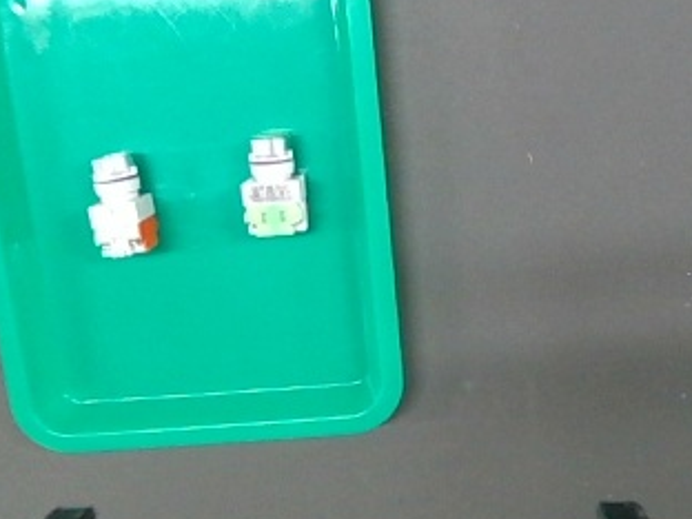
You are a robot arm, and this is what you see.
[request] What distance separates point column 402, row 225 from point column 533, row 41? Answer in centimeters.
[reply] 14.5 cm
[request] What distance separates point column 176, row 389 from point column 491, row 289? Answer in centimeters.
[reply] 22.8 cm
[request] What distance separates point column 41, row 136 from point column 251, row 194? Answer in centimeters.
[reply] 14.9 cm
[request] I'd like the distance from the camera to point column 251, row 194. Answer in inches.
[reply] 21.4 in
